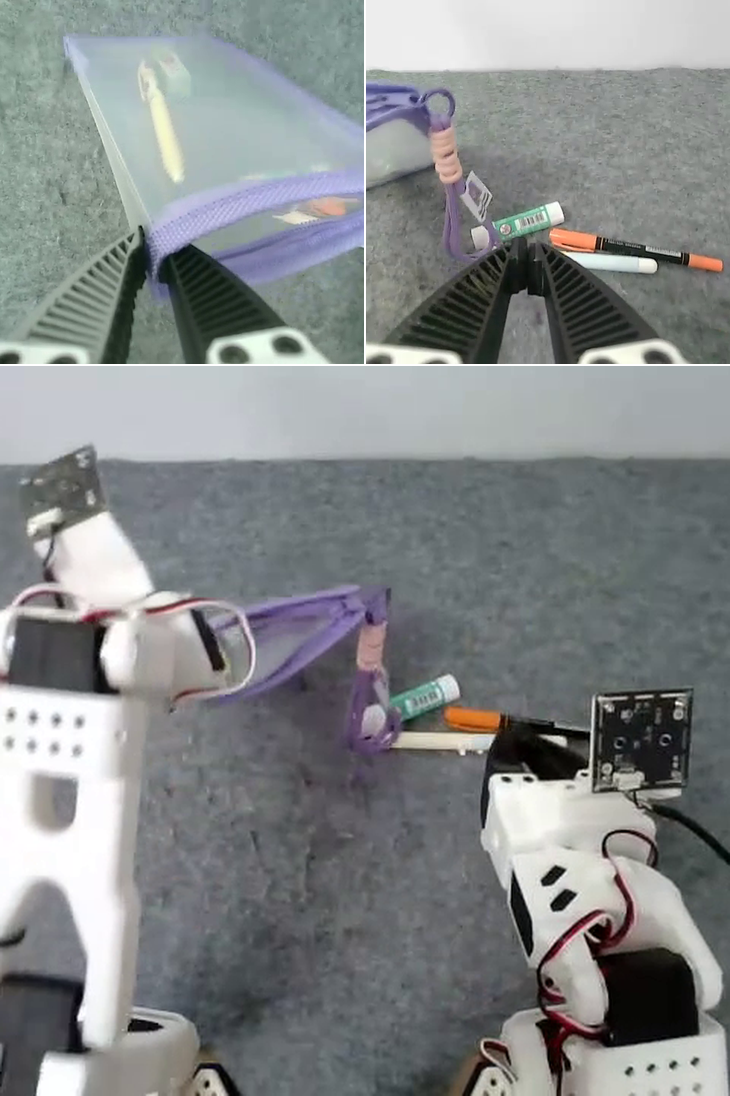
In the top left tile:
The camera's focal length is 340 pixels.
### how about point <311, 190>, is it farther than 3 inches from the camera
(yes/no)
Yes

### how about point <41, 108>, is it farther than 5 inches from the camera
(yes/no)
Yes

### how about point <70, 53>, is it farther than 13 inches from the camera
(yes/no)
No

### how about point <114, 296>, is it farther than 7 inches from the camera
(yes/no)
No

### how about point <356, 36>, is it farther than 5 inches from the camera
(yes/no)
Yes

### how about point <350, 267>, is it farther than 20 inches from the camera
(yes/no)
No

